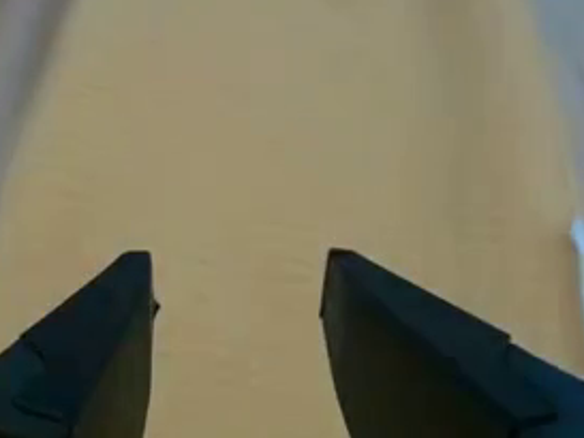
sensor-to-spot at pixel (304, 54) distance (millimetres): 277
depth to the spot at pixel (345, 22) (millimetres): 291
the towel seen at (321, 54) depth value (millimetres): 279
the spot at pixel (65, 364) compared to the spot at pixel (559, 180), nearer: spot at pixel (65, 364)
dist the towel seen at (321, 54) to the spot at pixel (559, 180) (millimetres): 96
